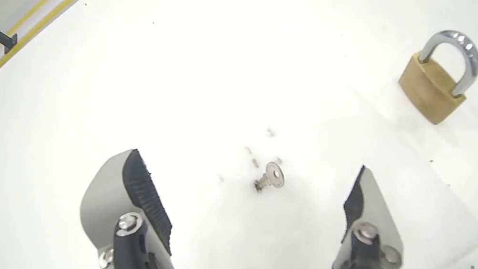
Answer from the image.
If the brass padlock were picked up and set down at the small silver key, it would have traveled across the image to the left.
The vertical direction in the picture that takes the small silver key to the brass padlock is up.
